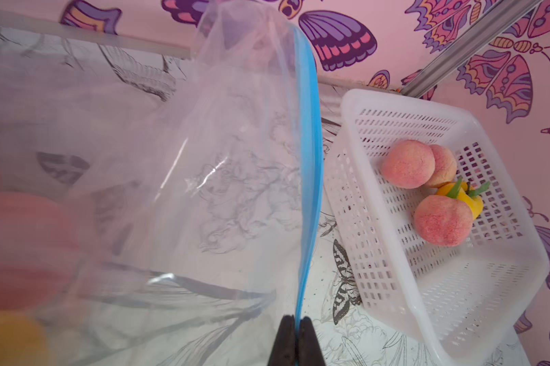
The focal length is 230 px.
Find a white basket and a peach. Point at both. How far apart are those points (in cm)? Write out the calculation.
White basket: at (450, 295), depth ≈ 30.4 cm
Peach: at (409, 165), depth ≈ 33.3 cm
Offset in the image plane ≈ 17.2 cm
Depth offset = 33.3 - 30.4 = 2.9 cm
Distance = √(offset in the image plane² + depth offset²) = √(17.2² + 2.9²) = 17.4 cm
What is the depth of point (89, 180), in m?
0.190
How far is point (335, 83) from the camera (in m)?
0.450
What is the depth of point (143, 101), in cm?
23.3
